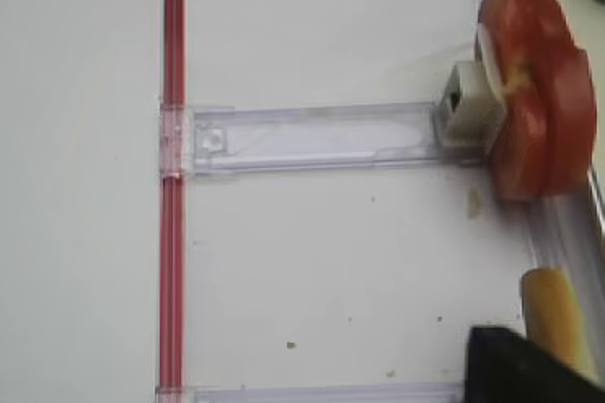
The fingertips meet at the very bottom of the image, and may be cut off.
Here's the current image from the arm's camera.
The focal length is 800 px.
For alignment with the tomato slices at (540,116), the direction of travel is right.
